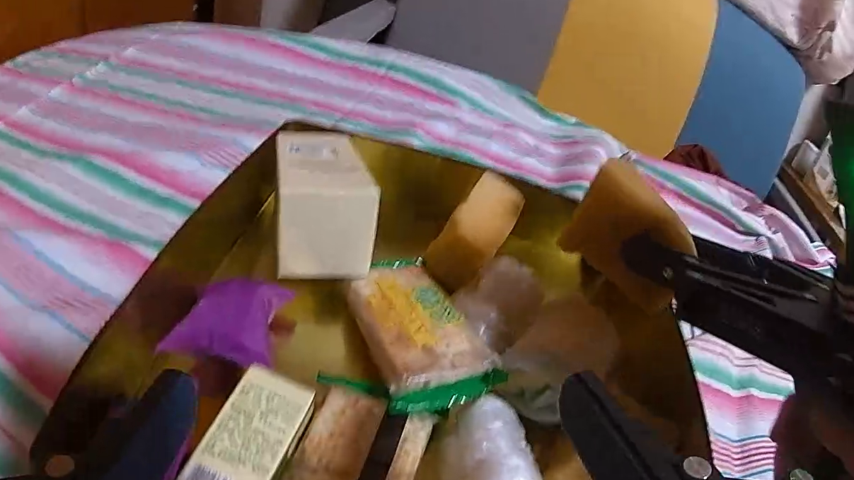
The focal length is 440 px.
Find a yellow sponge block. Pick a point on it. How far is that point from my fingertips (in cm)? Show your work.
Where the fingertips would meet: pixel (375, 357), depth ~ 13.1 cm
Yellow sponge block: pixel (476, 230), depth ~ 23.7 cm
Ahead = object depth - fingertip depth = 23.7 - 13.1 = 10.6 cm
Right of the fingertips ~ 5.6 cm
Down from the fingertips ~ -4.3 cm
Total distance = sqrt(ahead**2 + right**2 + down**2) = sqrt(10.6**2 + 5.6**2 + (-4.3)**2) = 12.7 cm
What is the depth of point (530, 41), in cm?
86.2
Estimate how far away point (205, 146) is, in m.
0.334
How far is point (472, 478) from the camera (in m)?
0.144
